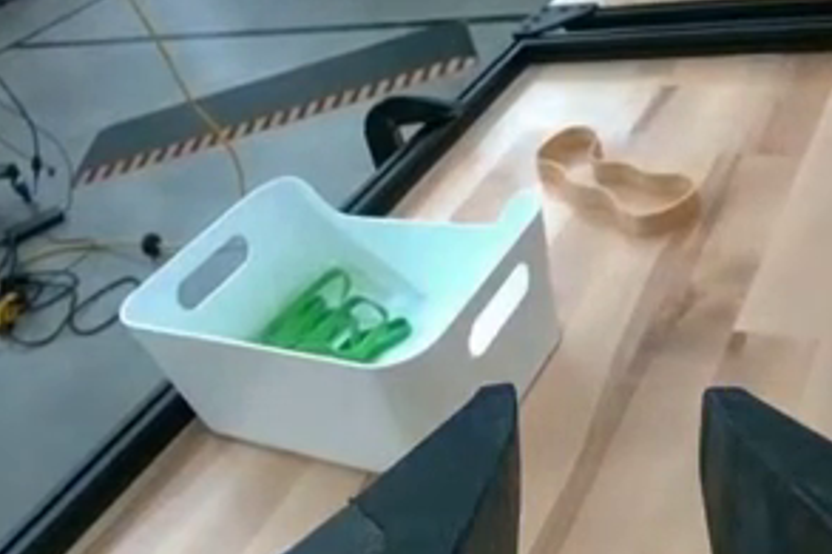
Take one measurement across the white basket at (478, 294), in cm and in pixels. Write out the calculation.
True size ≈ 22.1 cm
Edges: (123, 315), (557, 336)
Size in pixels = √((557 − 123)² + (336 − 315)²) = 435 px
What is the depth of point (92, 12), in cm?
493.2
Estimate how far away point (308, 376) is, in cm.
40.1
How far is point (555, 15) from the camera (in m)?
0.84
